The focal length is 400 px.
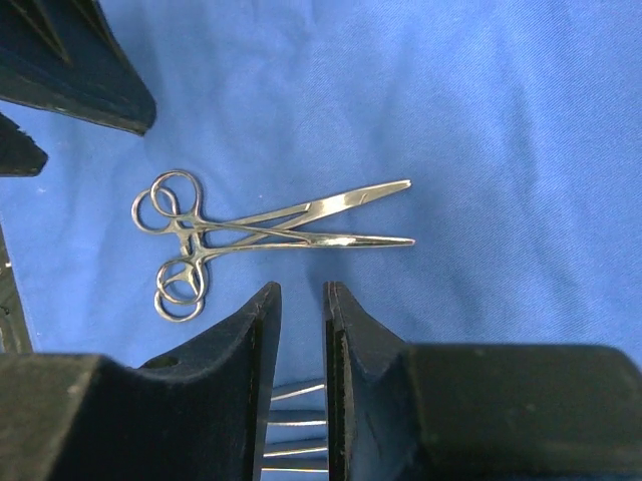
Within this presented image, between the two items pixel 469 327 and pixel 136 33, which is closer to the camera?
pixel 469 327

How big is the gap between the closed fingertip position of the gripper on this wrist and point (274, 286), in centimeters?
1.3

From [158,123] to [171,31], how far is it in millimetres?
43

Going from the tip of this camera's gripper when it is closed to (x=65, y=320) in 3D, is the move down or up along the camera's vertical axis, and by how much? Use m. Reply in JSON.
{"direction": "down", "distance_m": 0.027}

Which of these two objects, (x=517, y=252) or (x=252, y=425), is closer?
(x=252, y=425)

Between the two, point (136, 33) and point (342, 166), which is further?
point (136, 33)

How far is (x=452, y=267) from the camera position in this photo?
0.152 m

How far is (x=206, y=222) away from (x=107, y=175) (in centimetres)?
6.7

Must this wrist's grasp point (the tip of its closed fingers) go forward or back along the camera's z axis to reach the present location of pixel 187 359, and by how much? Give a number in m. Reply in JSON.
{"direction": "back", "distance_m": 0.076}

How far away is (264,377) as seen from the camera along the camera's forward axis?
4.25 inches

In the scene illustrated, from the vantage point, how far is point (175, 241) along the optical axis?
19.7cm

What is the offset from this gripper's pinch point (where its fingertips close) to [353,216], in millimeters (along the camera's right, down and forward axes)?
(21, -28, 15)

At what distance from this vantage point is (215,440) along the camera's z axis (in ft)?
0.200

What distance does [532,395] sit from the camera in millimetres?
31

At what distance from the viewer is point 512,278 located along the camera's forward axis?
0.475 feet

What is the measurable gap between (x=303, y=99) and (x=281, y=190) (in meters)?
0.040

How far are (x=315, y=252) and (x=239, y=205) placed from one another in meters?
0.043

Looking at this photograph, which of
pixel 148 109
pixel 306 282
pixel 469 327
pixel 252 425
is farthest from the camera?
pixel 306 282

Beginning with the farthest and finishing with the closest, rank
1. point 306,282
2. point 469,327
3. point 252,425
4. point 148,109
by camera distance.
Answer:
point 306,282
point 469,327
point 148,109
point 252,425

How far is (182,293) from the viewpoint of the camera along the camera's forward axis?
0.653 feet

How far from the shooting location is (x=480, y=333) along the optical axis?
150 millimetres

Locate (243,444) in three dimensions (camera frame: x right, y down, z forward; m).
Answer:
(-0.015, 0.039, 0.077)

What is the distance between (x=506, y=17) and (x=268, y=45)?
94 millimetres

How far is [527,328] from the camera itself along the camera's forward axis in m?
0.144

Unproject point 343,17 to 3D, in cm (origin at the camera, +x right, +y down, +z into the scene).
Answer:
(0.9, -9.1, 15.7)

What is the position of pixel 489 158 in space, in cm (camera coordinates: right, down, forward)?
(6.2, -3.1, 14.4)

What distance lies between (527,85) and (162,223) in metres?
0.171
